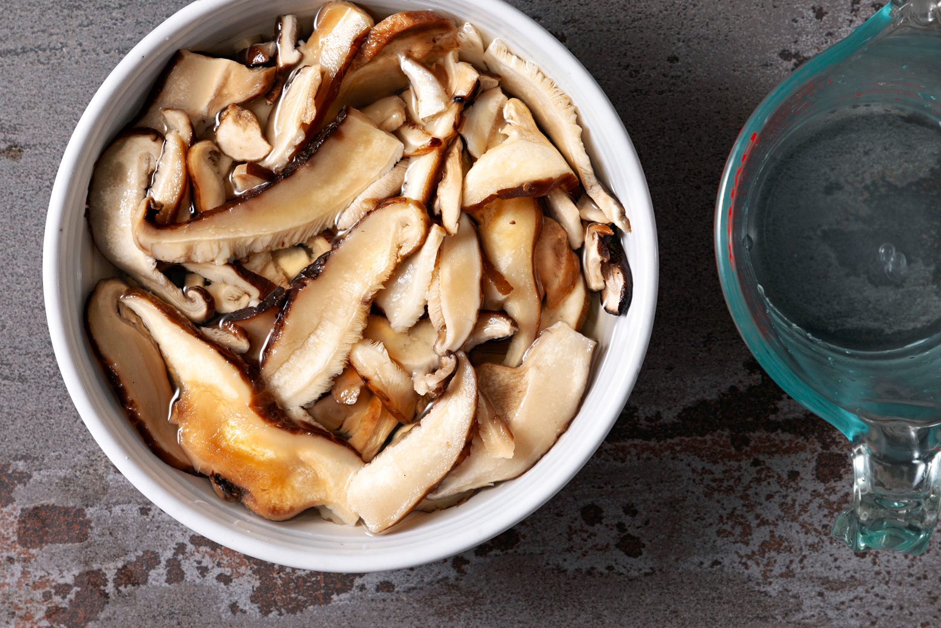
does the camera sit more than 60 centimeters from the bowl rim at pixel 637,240 No
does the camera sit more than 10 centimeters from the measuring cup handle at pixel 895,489 Yes
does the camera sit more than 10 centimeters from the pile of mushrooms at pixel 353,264 Yes
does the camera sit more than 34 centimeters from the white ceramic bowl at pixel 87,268 No
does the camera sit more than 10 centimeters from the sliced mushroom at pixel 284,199 Yes
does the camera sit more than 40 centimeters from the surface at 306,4 No
